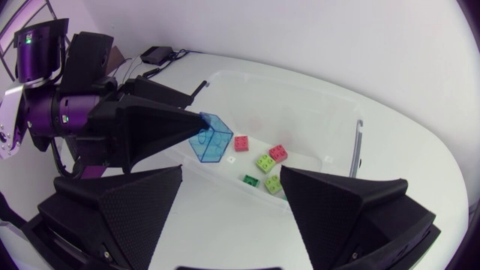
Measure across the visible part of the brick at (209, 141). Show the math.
Actual size ~ 4.2 cm
Endpoints: (201, 162), (219, 117)
Size in pixels = sqrt((219 - 201)**2 + (162 - 117)**2) = 48 px
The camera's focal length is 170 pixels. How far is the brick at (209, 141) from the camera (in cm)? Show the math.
Distance = focal length * actual size / size in pixels = 170 * 4.2 / 48 = 14.9 cm
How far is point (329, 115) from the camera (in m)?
0.26
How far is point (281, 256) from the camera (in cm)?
24.8
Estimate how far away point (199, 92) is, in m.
0.30
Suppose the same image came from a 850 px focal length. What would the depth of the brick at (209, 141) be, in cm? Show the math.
Distance = focal length * actual size / size in pixels = 850 * 4.2 / 48 = 74.4 cm
